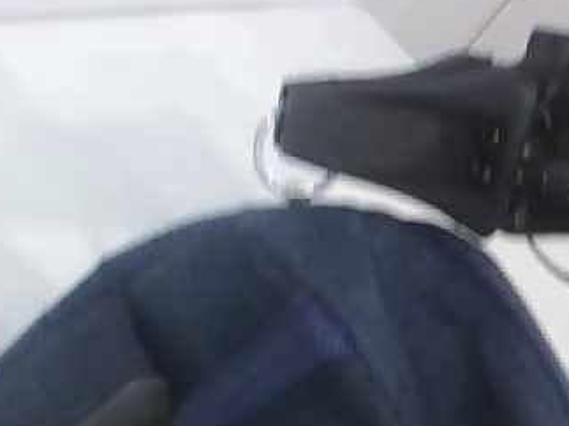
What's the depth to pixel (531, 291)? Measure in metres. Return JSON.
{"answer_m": 0.662}
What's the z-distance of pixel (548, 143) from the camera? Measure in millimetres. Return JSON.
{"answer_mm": 252}
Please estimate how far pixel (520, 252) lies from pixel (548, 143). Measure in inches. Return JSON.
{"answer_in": 18.2}
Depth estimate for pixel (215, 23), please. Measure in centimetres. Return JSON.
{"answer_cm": 66.4}
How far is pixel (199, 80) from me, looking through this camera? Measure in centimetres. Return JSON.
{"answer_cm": 60.0}
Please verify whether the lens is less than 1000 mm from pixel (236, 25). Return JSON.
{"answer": true}
